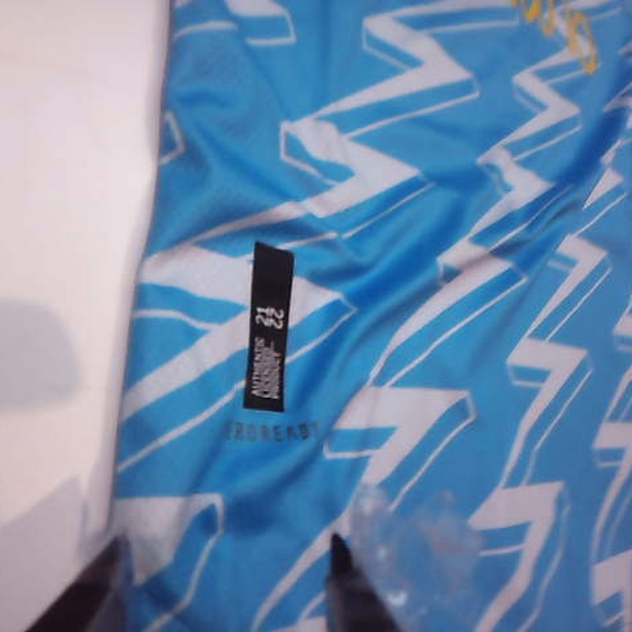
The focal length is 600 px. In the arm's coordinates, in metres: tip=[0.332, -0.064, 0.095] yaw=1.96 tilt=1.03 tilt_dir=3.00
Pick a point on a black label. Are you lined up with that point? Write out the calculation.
Black label: pixel (271, 263)
Spot straight below the gripper: (64, 542)
Error right in the image ≈ 0.053 m
Error up in the image ≈ 0.086 m
Image right, in the arm's axes = (cos(yaw), sin(yaw)) = (cos(1.96), sin(1.96)) = (-0.379, 0.925)
Image up, in the arm's axes = (-sin(yaw), cos(yaw)) = (-0.925, -0.379)
Move = error right × image right + error up × image up = 0.053 × (-0.379, 0.925) + 0.086 × (-0.925, -0.379) = (-0.100, 0.016) m
New position = tip + move = (0.332, -0.064) + (-0.100, 0.016) = (0.232, -0.048) m
Length of the move = √((-0.100)² + 0.016²) = 0.101 m
Lined up (within 0.02 m)? 0.101 ≥ 0.02, so no
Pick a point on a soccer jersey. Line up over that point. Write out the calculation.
Soccer jersey: pixel (410, 292)
Spot straight below the gripper: (64, 542)
Error right in the image ≈ 0.126 m
Error up in the image ≈ 0.095 m
Image right, in the arm's axes = (cos(yaw), sin(yaw)) = (cos(1.96), sin(1.96)) = (-0.379, 0.925)
Image up, in the arm's axes = (-sin(yaw), cos(yaw)) = (-0.925, -0.379)
Move = error right × image right + error up × image up = 0.126 × (-0.379, 0.925) + 0.095 × (-0.925, -0.379) = (-0.136, 0.081) m
New position = tip + move = (0.332, -0.064) + (-0.136, 0.081) = (0.196, 0.017) m
Length of the move = √((-0.136)² + 0.081²) = 0.158 m
Lined up already (within 0.02 m)? 0.158 ≥ 0.02, so no
